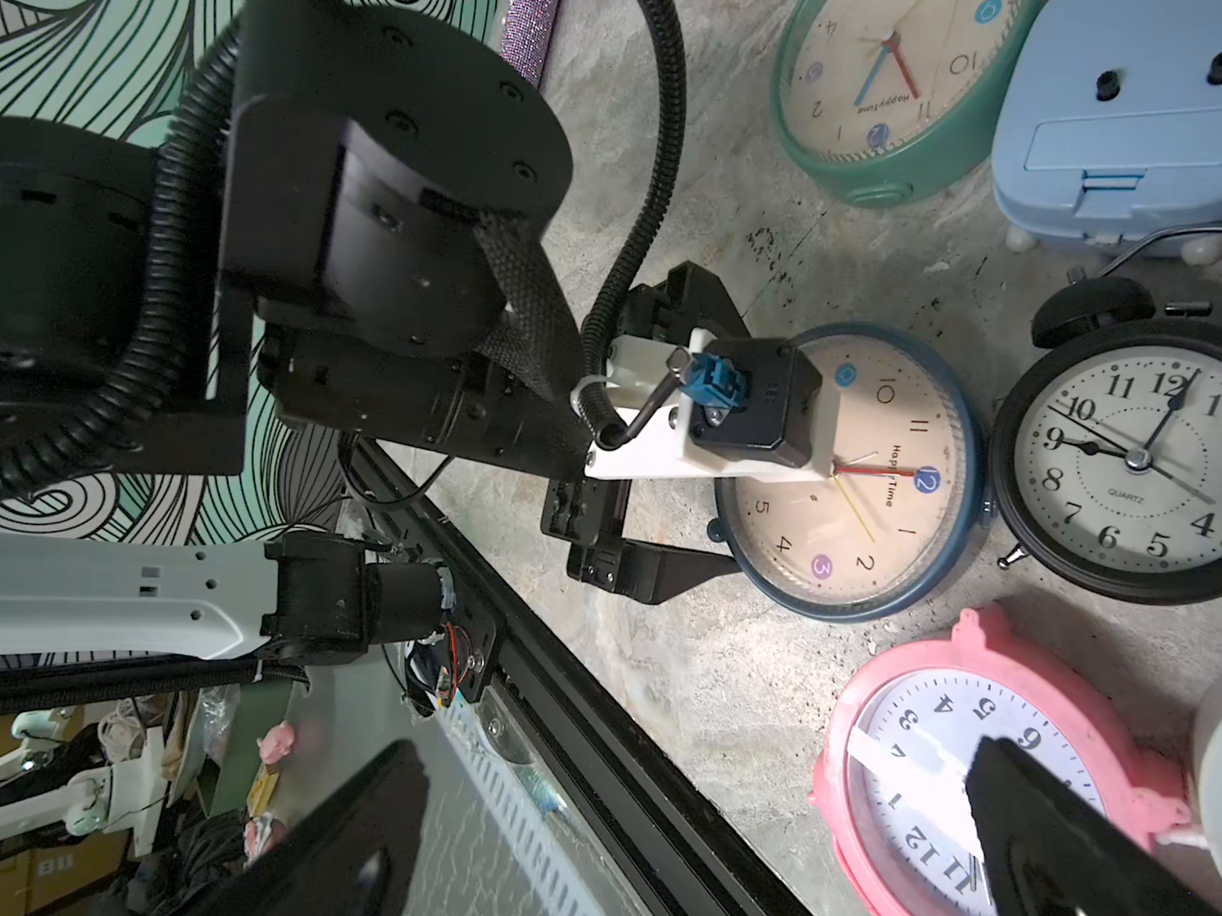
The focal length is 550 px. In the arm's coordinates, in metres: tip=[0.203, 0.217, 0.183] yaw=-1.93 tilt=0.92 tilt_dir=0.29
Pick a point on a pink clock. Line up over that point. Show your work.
Pink clock: at (933, 741)
Spot straight below the gripper: (933, 677)
Offset right in the image ~ -0.003 m
Offset up in the image ~ -0.021 m
Image right, in the arm's axes = (cos(yaw), sin(yaw)) = (cos(-1.93), sin(-1.93)) = (-0.352, -0.936)
Image up, in the arm's axes = (-sin(yaw), cos(yaw)) = (0.936, -0.352)
Move = offset right * image right + offset up * image up = -0.003 * (-0.352, -0.936) + (-0.021) * (0.936, -0.352) = (-0.019, 0.010) m
New position = tip + move = (0.203, 0.217) + (-0.019, 0.010) = (0.184, 0.227) m
Distance to move = sqrt((-0.019)**2 + 0.010**2) = 0.021 m
Lined up before the move (within 0.02 m)? 0.021 >= 0.02, so no
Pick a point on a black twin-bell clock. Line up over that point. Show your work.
Black twin-bell clock: at (1155, 464)
Spot straight below the gripper: (933, 677)
Offset right in the image ~ 0.073 m
Offset up in the image ~ 0.065 m
Image right, in the arm's axes = (cos(yaw), sin(yaw)) = (cos(-1.93), sin(-1.93)) = (-0.352, -0.936)
Image up, in the arm's axes = (-sin(yaw), cos(yaw)) = (0.936, -0.352)
Move = offset right * image right + offset up * image up = 0.073 * (-0.352, -0.936) + 0.065 * (0.936, -0.352) = (0.035, -0.091) m
New position = tip + move = (0.203, 0.217) + (0.035, -0.091) = (0.238, 0.126) m
Distance to move = sqrt(0.035**2 + (-0.091)**2) = 0.097 m
Lined up before the move (within 0.02 m)? 0.097 >= 0.02, so no
